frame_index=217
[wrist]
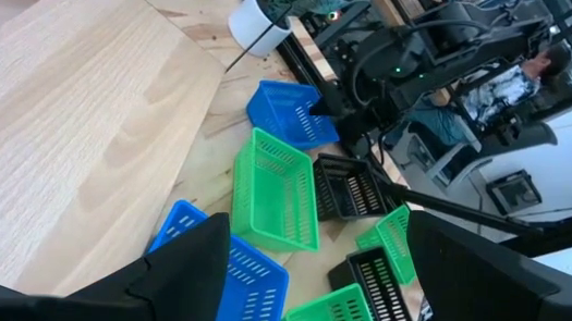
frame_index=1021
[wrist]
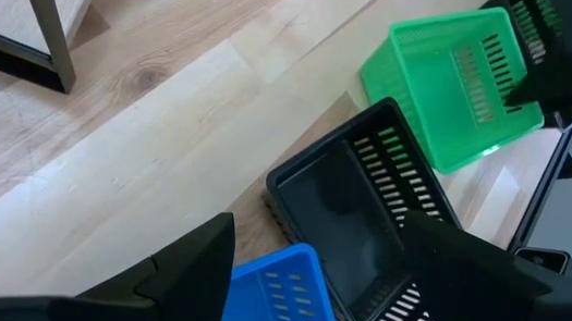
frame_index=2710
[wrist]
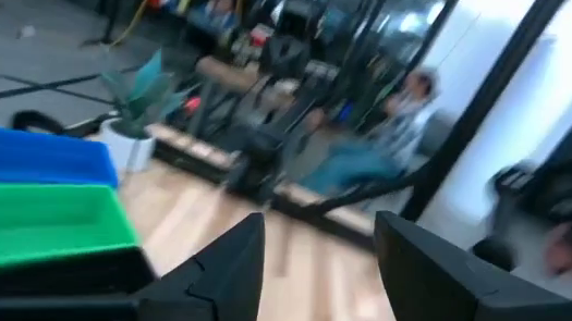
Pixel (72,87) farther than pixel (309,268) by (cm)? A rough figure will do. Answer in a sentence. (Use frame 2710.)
Depth difference is 228 cm.
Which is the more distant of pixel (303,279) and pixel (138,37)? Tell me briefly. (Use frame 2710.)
Probably pixel (138,37).
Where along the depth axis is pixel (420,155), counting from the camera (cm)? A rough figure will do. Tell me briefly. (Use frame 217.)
Maybe 234 cm.
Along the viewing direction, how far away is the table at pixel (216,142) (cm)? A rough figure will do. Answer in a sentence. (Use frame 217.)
Its depth is about 50 cm.
